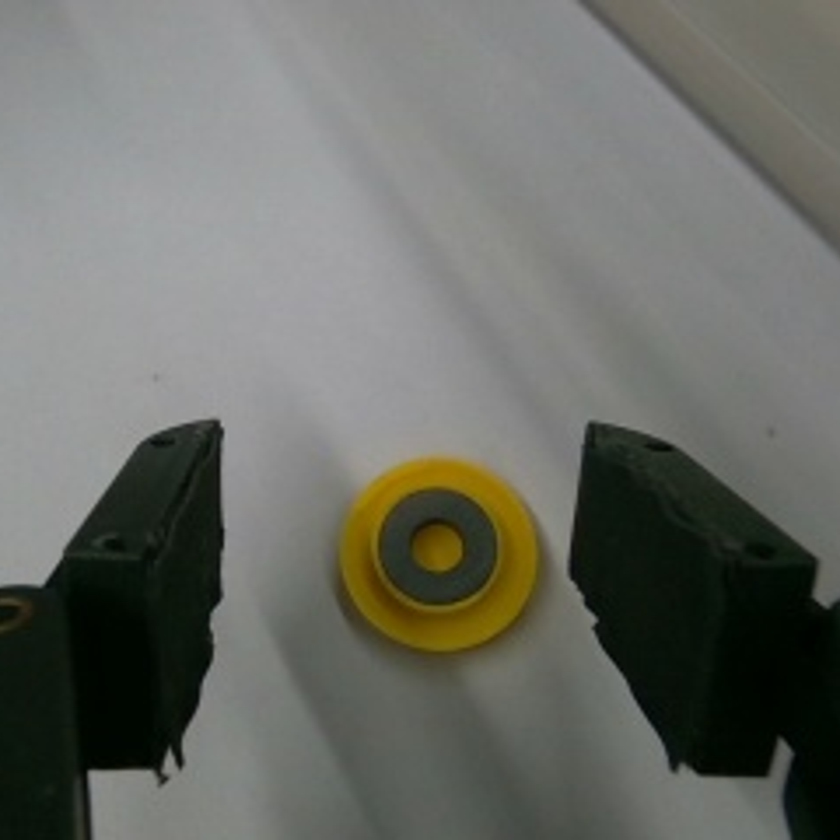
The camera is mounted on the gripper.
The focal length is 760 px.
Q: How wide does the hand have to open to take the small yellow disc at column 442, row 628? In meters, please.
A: approx. 0.030 meters
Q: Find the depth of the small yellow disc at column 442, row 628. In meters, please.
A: approx. 0.112 meters
